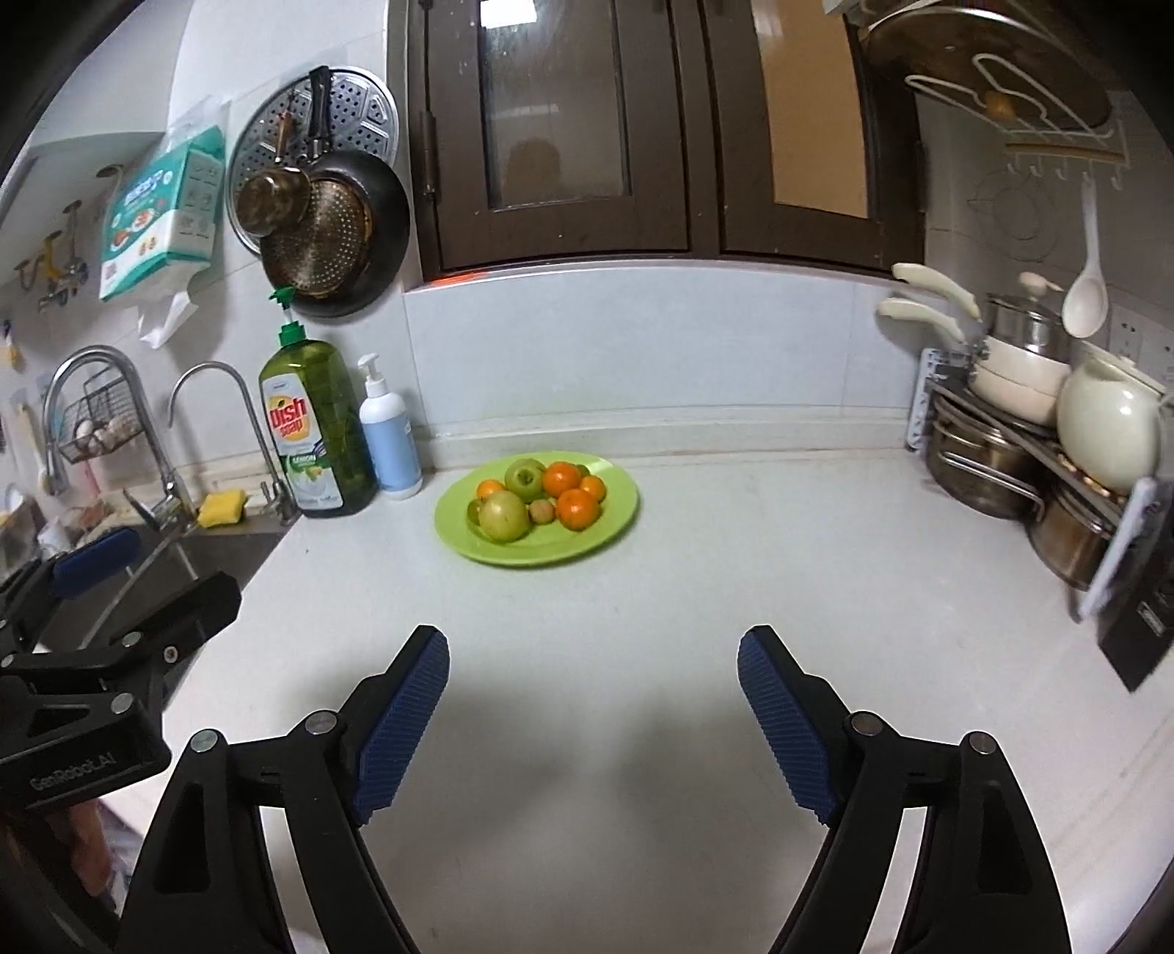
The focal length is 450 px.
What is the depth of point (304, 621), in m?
0.37
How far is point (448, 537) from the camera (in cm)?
44.0
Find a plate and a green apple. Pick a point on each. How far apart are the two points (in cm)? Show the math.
Plate: at (548, 544), depth ≈ 43.8 cm
Green apple: at (503, 511), depth ≈ 43.1 cm
Offset in the image plane ≈ 5.3 cm
Depth offset = 43.8 - 43.1 = 0.7 cm
Distance = √(offset in the image plane² + depth offset²) = √(5.3² + 0.7²) = 5.3 cm
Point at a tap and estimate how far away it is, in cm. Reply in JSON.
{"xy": [279, 498], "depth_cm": 53.4}
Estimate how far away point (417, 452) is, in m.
0.60
